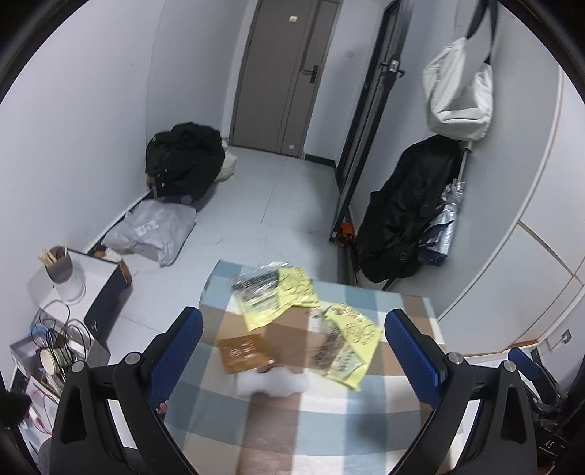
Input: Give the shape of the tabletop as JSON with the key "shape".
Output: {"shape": "rectangular"}
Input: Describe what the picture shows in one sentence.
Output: A black gripper reaches over a striped blue and wood-toned table with several snack wrappers on it, in a white room with bags and a door in the background.
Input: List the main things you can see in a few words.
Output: Wrappers, table, bags, door, gripper
Input: How far from the camera would you say the black coat at 402,219 is (inches)?
Output: 20.1
